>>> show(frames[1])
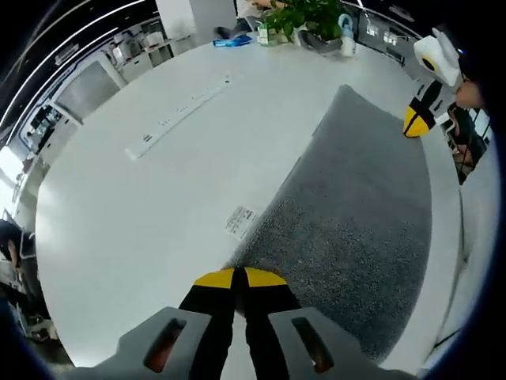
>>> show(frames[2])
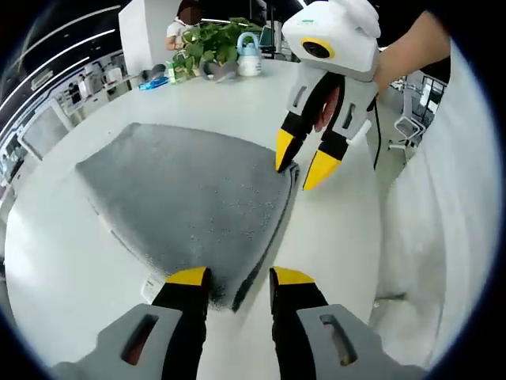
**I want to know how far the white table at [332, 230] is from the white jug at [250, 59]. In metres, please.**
In the real scene, the white table at [332, 230] and the white jug at [250, 59] are separated by 0.676 metres, point to point.

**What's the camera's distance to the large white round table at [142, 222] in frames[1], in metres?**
The image puts the large white round table at [142, 222] in frames[1] at a depth of 0.163 metres.

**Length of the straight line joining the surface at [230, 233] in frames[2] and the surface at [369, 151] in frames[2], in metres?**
The distance separating the surface at [230, 233] in frames[2] and the surface at [369, 151] in frames[2] is roughly 0.288 metres.

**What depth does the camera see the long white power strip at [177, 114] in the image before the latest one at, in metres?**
Measured from the camera, the long white power strip at [177, 114] in the image before the latest one is 0.256 metres away.

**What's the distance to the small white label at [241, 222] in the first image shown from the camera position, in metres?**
The camera's distance to the small white label at [241, 222] in the first image shown comes out to 0.152 metres.

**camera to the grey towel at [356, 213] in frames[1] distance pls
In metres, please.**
The grey towel at [356, 213] in frames[1] appears at a camera distance of 0.126 metres.

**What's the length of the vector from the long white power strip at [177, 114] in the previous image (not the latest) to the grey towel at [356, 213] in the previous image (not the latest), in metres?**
Measured point to point, the long white power strip at [177, 114] in the previous image (not the latest) and the grey towel at [356, 213] in the previous image (not the latest) are 0.297 metres apart.

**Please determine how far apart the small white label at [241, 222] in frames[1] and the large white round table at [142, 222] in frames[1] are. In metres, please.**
From the small white label at [241, 222] in frames[1] to the large white round table at [142, 222] in frames[1] it is 0.113 metres.

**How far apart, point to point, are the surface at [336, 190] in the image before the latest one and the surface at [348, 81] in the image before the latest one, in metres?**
As the crow flies, the surface at [336, 190] in the image before the latest one to the surface at [348, 81] in the image before the latest one is 0.351 metres.

